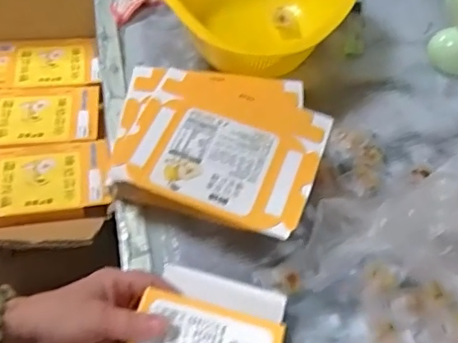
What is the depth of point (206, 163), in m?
0.460
